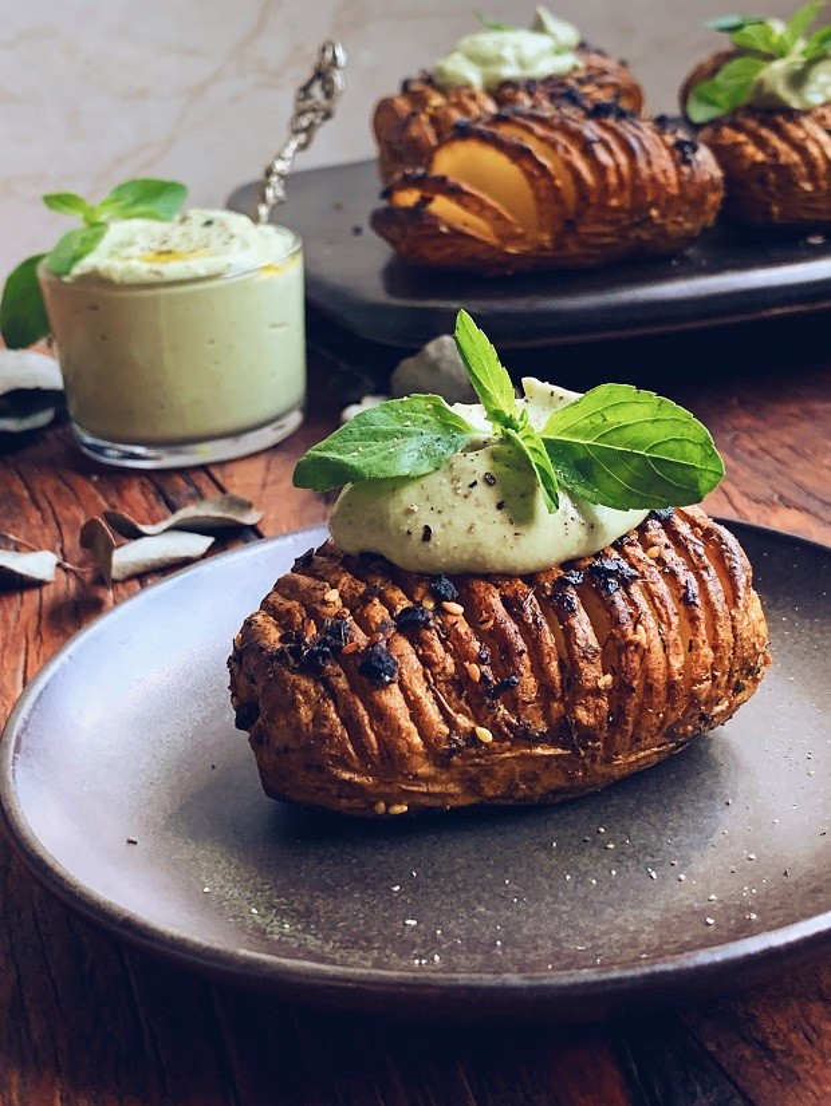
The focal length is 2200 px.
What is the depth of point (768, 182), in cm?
67.0
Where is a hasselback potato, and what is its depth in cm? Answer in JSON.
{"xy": [495, 672], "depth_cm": 42.7}
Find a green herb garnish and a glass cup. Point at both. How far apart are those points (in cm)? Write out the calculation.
Green herb garnish: at (563, 451), depth ≈ 43.9 cm
Glass cup: at (181, 363), depth ≈ 59.0 cm
Difference in the image plane ≈ 9.7 cm
Depth difference = 59.0 - 43.9 = 15.1 cm
Distance = √(difference in the image plane² + depth difference²) = √(9.7² + 15.1²) = 17.9 cm
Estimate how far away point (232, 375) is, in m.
0.598
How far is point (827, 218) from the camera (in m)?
0.669
